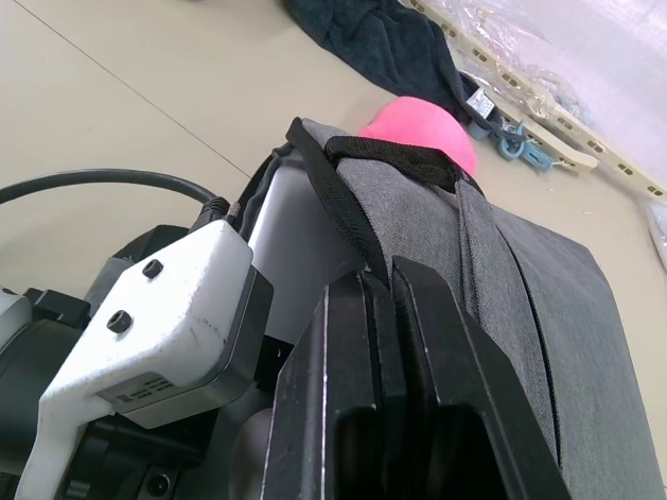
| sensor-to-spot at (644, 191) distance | 521 millimetres |
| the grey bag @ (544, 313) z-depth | 127 millimetres |
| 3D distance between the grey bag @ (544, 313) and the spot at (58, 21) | 405 millimetres |
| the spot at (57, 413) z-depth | 95 millimetres |
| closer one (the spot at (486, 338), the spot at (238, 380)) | the spot at (486, 338) |
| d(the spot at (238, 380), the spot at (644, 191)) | 605 millimetres |
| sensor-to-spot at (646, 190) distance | 518 millimetres |
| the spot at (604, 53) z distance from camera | 637 millimetres |
